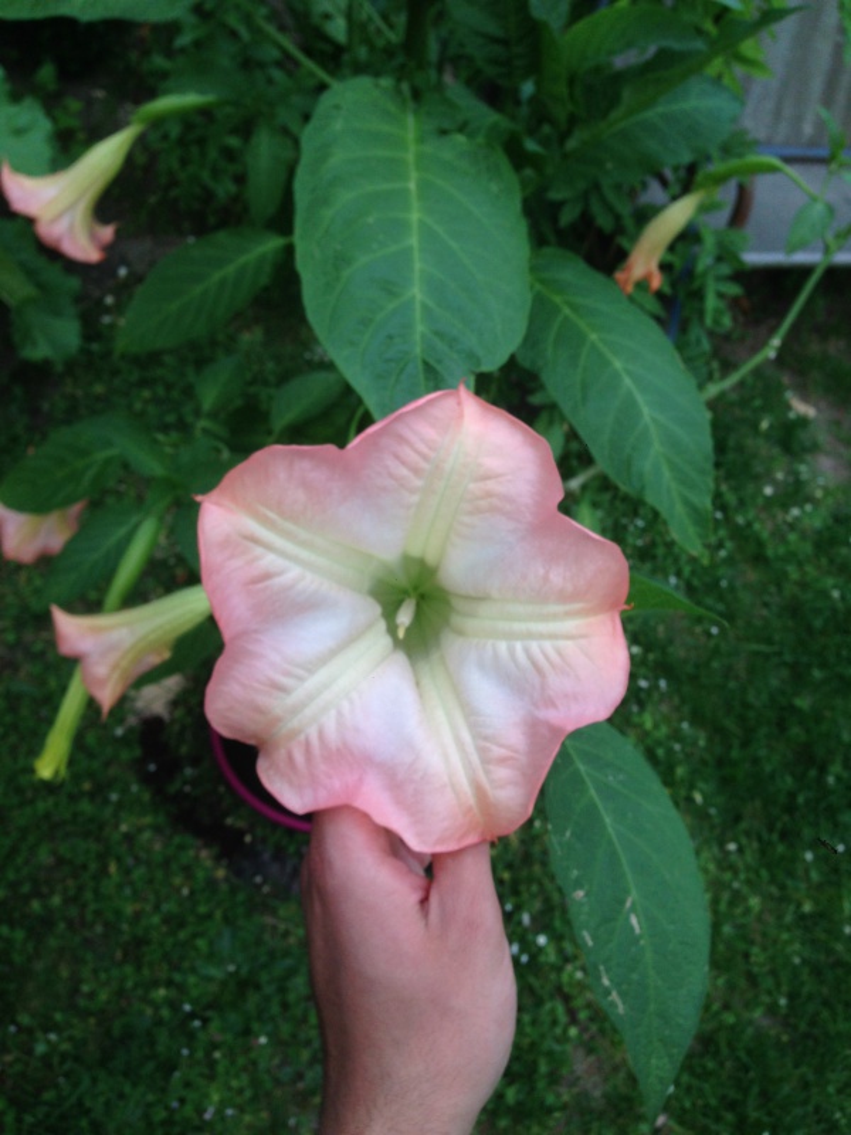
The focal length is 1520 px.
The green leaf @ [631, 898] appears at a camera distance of 0.625 m.
